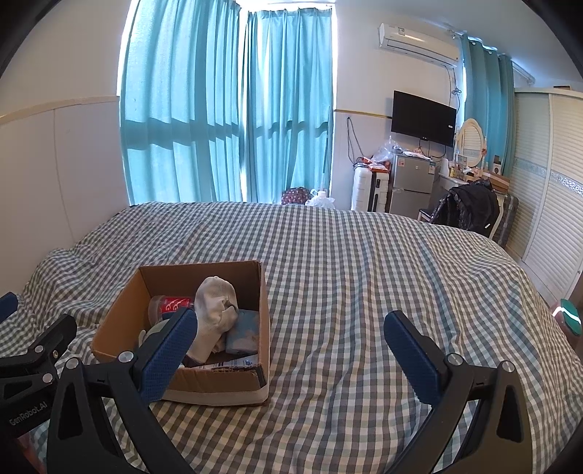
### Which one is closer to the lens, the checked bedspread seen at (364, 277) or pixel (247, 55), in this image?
Pretty sure it's the checked bedspread seen at (364, 277).

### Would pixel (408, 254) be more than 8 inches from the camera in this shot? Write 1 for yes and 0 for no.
1

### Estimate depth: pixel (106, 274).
The camera is 16.9 inches from pixel (106, 274).

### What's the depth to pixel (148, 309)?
The depth is 11.8 inches.

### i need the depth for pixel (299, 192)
Its depth is about 90.1 inches.

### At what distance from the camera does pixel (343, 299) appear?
The camera is 15.5 inches from pixel (343, 299).

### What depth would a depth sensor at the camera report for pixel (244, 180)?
I'd say 91.4 inches.

